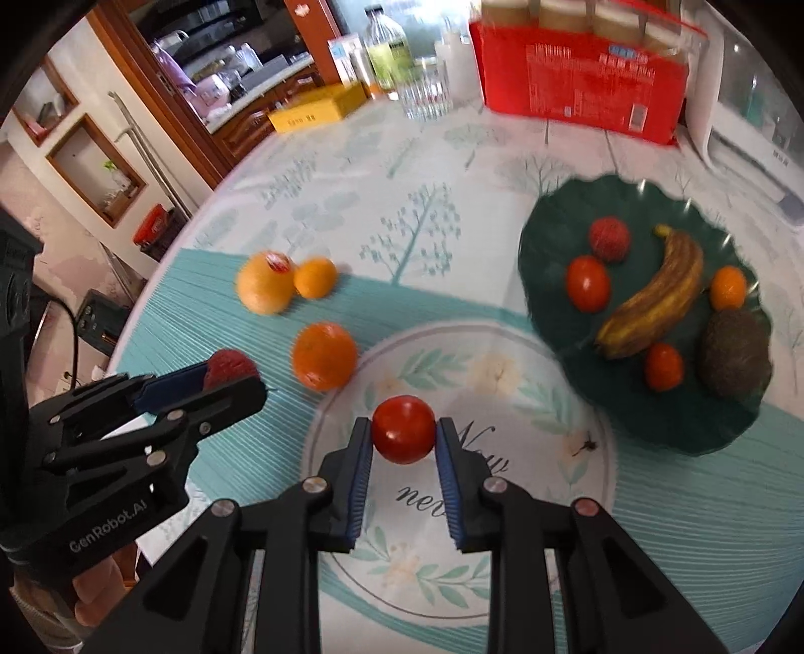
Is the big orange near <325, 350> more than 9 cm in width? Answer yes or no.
no
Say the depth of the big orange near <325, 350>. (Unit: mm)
189 mm
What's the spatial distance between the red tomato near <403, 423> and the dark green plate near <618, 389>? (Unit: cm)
13.3 cm
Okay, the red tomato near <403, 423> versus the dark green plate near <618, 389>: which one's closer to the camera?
the red tomato
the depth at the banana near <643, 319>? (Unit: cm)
14.1 cm
